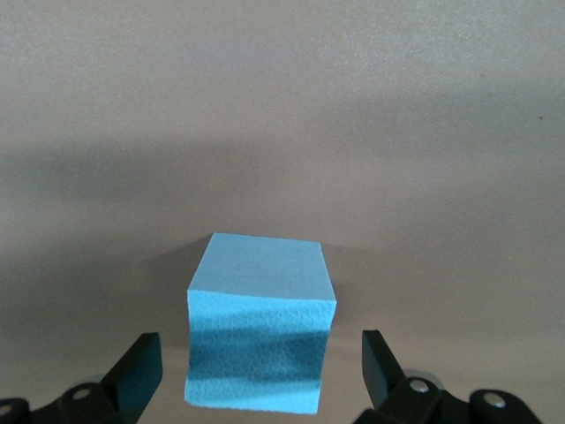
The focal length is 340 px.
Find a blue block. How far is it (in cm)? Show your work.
Position in the image: (261, 299)
Edge pixels: (189, 318), (329, 329)
Size in the image = sqrt((329 - 189)**2 + (329 - 318)**2) = 140 px
Physical size ~ 5.6 cm
Distance from the camera = focal length * physical size / size in the image = 340 * 5.6 / 140 = 13.6 cm
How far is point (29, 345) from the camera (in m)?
0.213
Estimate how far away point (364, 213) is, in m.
0.191
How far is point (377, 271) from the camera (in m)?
0.202
